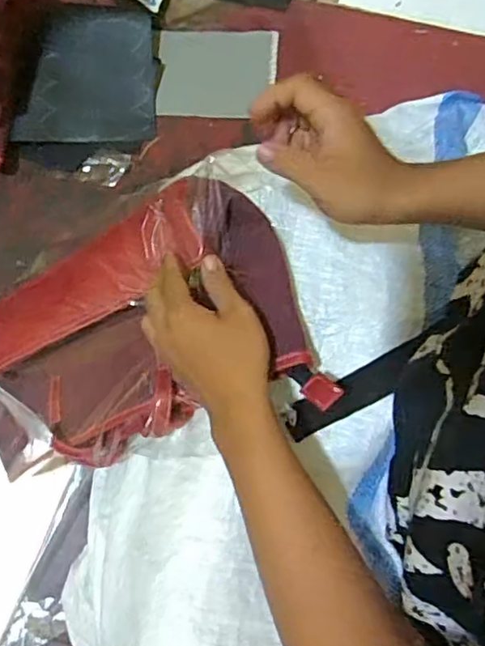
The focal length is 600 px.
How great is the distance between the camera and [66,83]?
77.6 cm

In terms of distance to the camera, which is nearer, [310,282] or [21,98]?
[310,282]

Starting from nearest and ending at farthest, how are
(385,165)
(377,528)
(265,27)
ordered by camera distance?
1. (385,165)
2. (377,528)
3. (265,27)

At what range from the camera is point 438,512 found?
0.386m

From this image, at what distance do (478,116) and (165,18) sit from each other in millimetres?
432

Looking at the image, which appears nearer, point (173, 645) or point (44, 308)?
point (173, 645)

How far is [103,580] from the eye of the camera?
1.921 ft

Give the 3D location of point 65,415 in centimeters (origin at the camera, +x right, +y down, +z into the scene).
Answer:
(-17.2, 9.0, 56.2)

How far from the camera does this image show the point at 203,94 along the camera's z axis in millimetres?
815

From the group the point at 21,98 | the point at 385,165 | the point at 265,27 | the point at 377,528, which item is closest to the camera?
the point at 385,165

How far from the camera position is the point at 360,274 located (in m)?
0.555

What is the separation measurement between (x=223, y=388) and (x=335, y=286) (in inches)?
6.92

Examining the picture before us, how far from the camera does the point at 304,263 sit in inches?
21.72

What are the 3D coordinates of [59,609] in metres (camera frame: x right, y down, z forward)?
(-0.206, 0.321, 0.648)

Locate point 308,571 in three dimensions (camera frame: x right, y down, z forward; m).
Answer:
(0.040, 0.155, 0.382)

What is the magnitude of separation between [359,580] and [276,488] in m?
0.073

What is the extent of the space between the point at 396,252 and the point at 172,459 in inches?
10.74

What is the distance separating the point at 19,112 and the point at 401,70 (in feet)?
1.733

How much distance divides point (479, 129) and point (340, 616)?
560mm

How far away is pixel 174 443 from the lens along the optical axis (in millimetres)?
522

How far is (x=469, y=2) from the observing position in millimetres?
901

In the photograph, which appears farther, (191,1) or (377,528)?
(191,1)

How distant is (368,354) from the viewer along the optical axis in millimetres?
546
